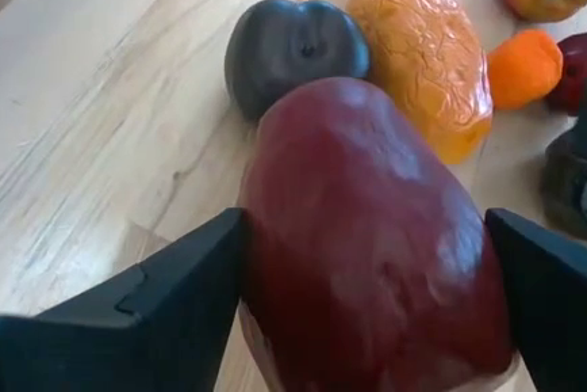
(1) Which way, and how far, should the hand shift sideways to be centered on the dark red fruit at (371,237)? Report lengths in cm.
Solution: left 0.3
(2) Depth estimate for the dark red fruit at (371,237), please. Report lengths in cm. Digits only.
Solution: 8.1
